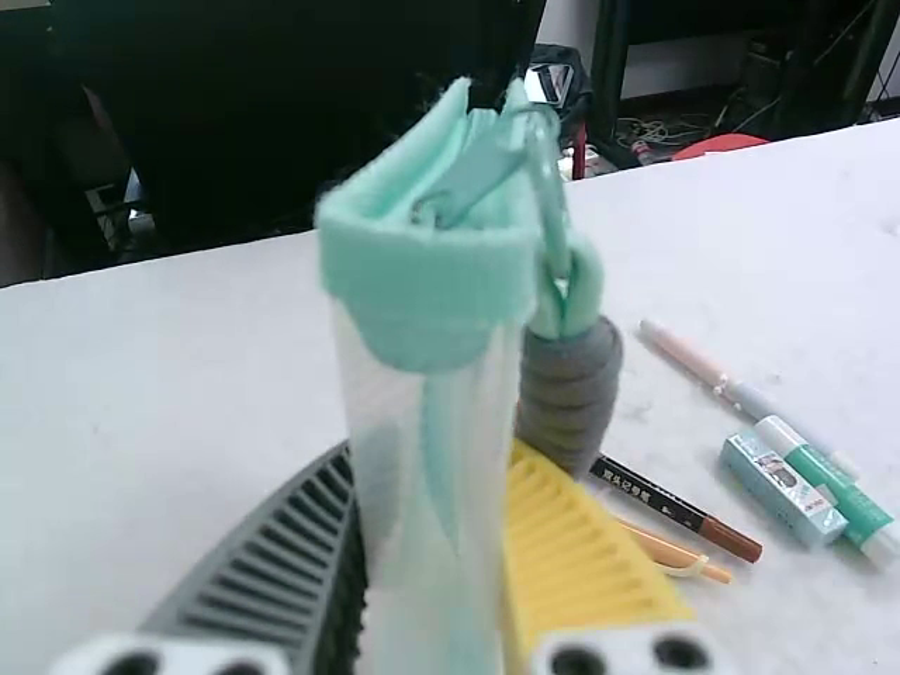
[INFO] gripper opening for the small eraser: 1.9 cm
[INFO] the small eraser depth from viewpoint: 27.0 cm
